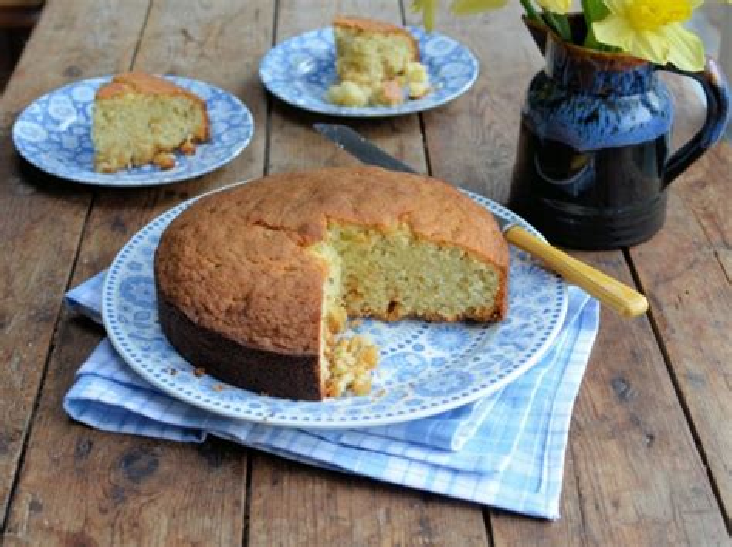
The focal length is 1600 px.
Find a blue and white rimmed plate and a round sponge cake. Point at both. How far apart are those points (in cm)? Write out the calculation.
Blue and white rimmed plate: at (403, 346), depth ≈ 95.0 cm
Round sponge cake: at (321, 272), depth ≈ 91.2 cm
Gap in the image plane ≈ 6.5 cm
Depth gap = 95.0 - 91.2 = 3.8 cm
Distance = √(gap in the image plane² + depth gap²) = √(6.5² + 3.8²) = 7.5 cm
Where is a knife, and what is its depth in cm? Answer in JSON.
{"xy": [508, 229], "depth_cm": 101.2}
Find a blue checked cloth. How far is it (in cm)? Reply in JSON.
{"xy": [402, 453], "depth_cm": 86.5}
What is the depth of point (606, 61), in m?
0.98
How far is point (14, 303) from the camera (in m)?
1.00
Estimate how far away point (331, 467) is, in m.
0.86
